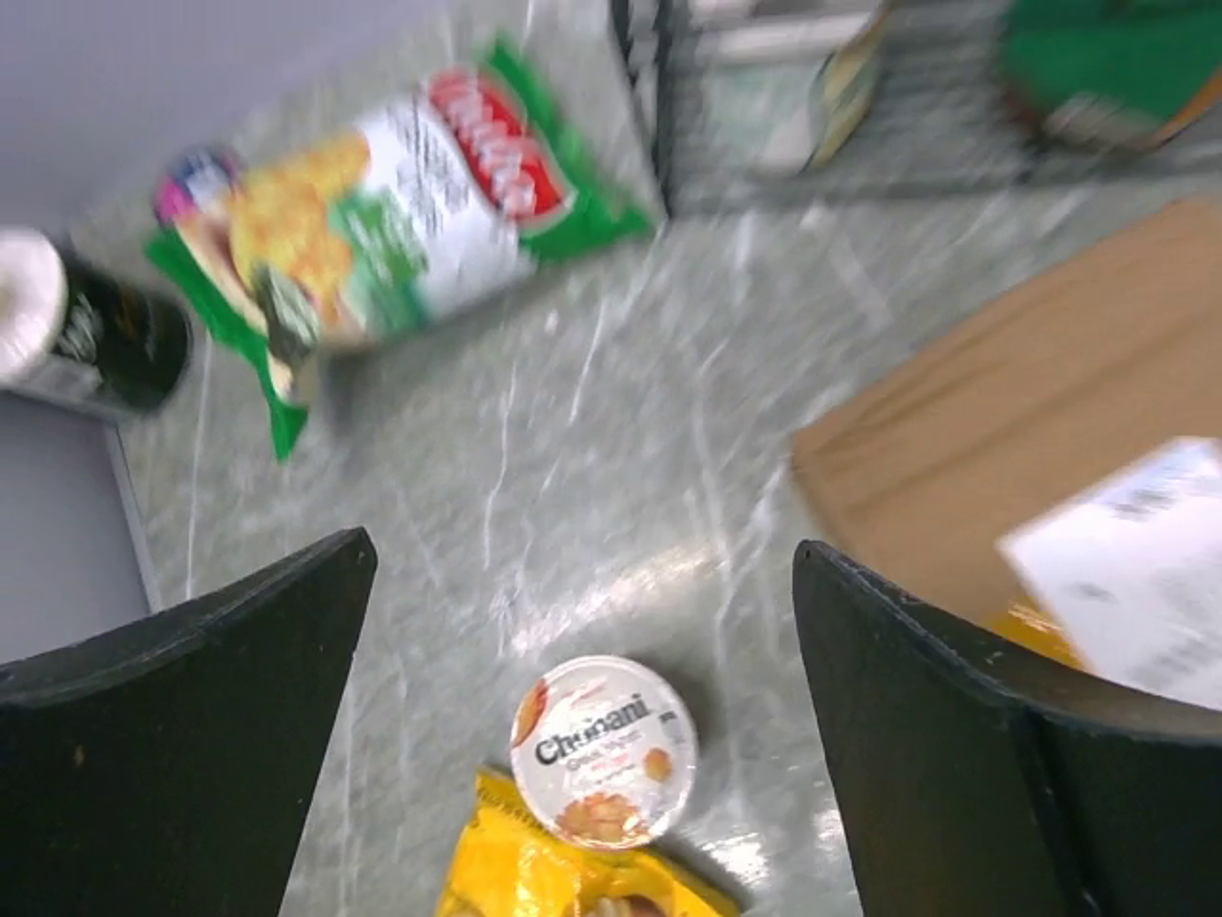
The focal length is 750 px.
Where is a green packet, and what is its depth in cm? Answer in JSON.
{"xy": [384, 230], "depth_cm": 41.0}
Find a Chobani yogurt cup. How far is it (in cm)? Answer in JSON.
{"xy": [604, 734], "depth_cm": 38.3}
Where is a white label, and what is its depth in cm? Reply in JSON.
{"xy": [1121, 562], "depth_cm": 25.0}
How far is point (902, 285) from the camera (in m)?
0.442
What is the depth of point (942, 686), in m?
0.082
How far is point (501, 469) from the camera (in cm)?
47.5
